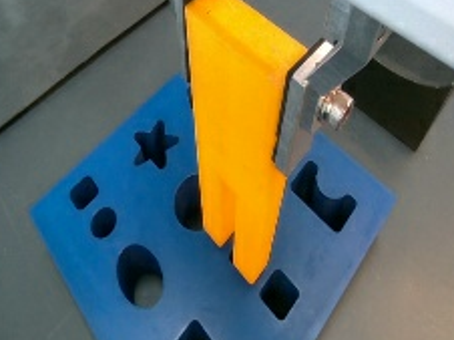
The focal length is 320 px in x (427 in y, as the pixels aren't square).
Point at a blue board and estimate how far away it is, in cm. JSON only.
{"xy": [125, 214], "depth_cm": 26.9}
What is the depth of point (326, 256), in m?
0.244
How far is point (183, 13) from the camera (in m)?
0.135
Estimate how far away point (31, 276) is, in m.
0.302
